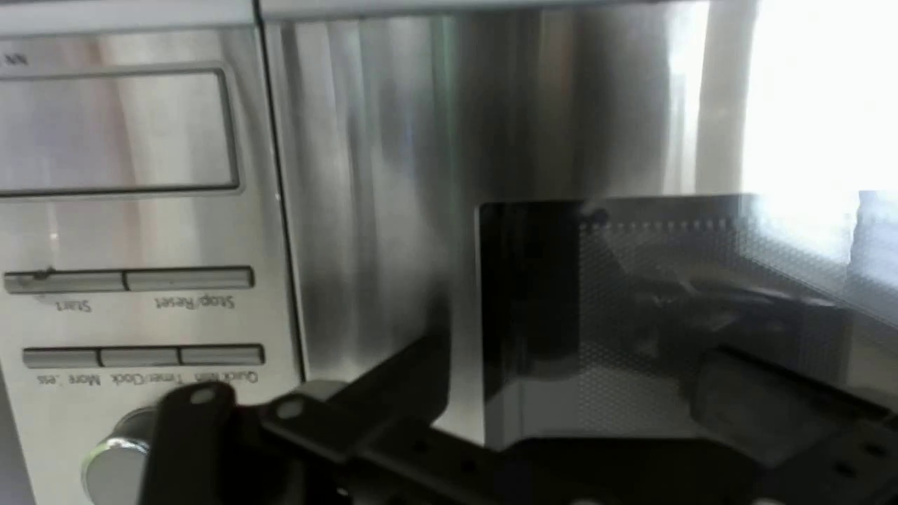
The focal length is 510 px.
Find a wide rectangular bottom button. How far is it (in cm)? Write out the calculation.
Location: (204, 355)
Edges: (181, 356), (263, 354)
Size in the image = √((263 − 181)² + (356 − 354)²) = 82 px
Real size ≈ 2.3 cm
Distance = focal length × real size / size in the image = 510 × 2.3 / 82 = 14.3 cm
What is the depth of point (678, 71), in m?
0.119
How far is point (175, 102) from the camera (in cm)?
12.4
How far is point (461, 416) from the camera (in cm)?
9.1
